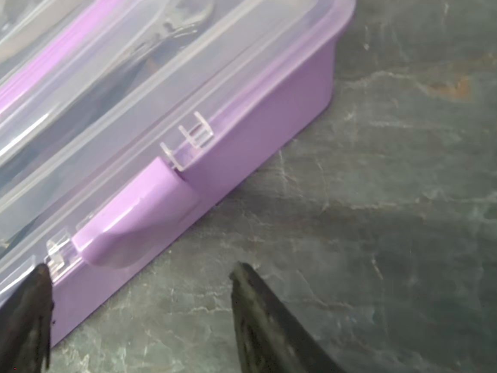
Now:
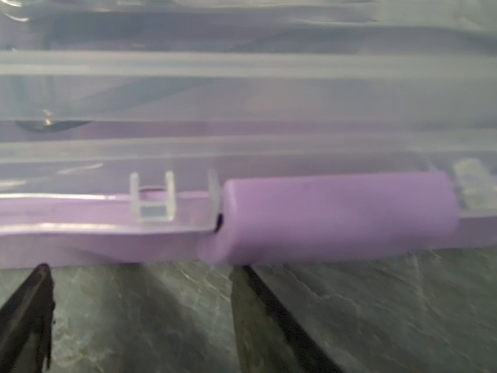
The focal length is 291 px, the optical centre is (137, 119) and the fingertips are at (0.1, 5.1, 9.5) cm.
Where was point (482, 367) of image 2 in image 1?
[324, 202]
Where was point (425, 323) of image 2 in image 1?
[286, 190]
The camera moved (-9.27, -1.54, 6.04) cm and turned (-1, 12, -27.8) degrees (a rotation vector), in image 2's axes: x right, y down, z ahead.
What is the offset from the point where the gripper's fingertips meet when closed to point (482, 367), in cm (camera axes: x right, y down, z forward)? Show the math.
Same point in image 1: (324, 202)
Lens distortion: small
With the camera's turn undone = (324, 202) rotated by (1, -12, 27.8) degrees = (197, 247)
Disparity in x = 197 − 482 = -285 px
Pixels from centre = 197 − 137 = 60 px
Depth = (focal length × move right − pixels from centre × move ahead) ÷ disparity = (291 × (-9.27) − 60 × 6.04) ÷ (-285) = (-2697.57 − 362.4) ÷ (-285) = -3059.97 ÷ (-285) = 10.7 cm
Right of the camera ≈ 12.7 cm
Down from the camera ≈ 8.6 cm
Offset = (right, down, depth) − fingertips = (12.7, 8.6, 10.7) − (0.1, 5.1, 9.5) = (12.6, 3.5, 1.2) cm
Between the fingers? no
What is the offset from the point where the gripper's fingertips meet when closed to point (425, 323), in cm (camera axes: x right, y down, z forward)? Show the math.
Same point in image 1: (286, 190)
Lens distortion: small
With the camera's turn undone = (286, 190) rotated by (1, -12, 27.8) degrees = (173, 223)
Disparity in x = 173 − 425 = -252 px
Pixels from centre = 173 − 137 = 36 px
Depth = (focal length × move right − pixels from centre × move ahead) ÷ disparity = (291 × (-9.27) − 36 × 6.04) ÷ (-252) = (-2697.57 − 217.44) ÷ (-252) = -2915.01 ÷ (-252) = 11.6 cm
Right of the camera ≈ 11.5 cm
Down from the camera ≈ 7.6 cm
Offset = (right, down, depth) − fingertips = (11.5, 7.6, 11.6) − (0.1, 5.1, 9.5) = (11.4, 2.5, 2.1) cm
Between the fingers? no
